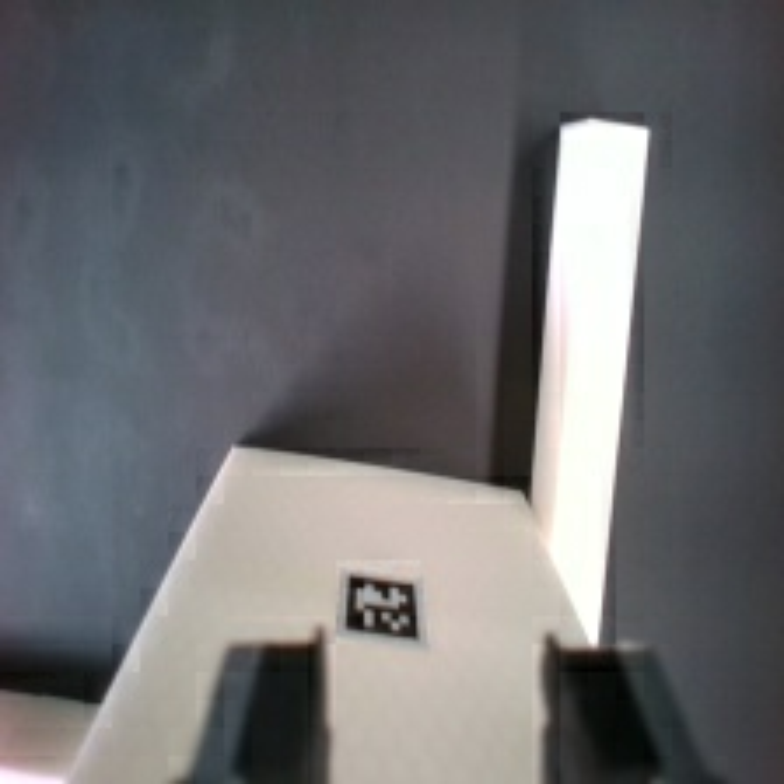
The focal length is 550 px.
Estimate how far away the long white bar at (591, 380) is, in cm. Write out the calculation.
Real size ≈ 3.2 cm
Edge pixels: (541, 376), (625, 384)
Apparent size = √((625 - 541)² + (384 - 376)²) = 84 px
Distance from the camera = focal length × real size / apparent size = 550 × 3.2 / 84 = 21.0 cm
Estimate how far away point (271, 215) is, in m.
0.214
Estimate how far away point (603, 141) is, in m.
0.187
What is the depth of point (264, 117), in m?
0.210
